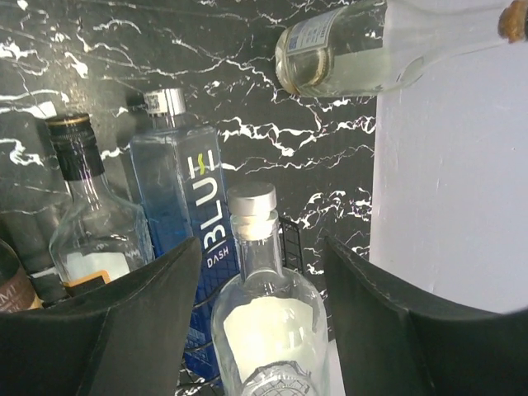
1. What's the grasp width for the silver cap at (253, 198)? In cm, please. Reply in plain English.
3.2 centimeters
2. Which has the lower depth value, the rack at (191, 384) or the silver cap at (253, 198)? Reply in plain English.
The silver cap is closer to the camera.
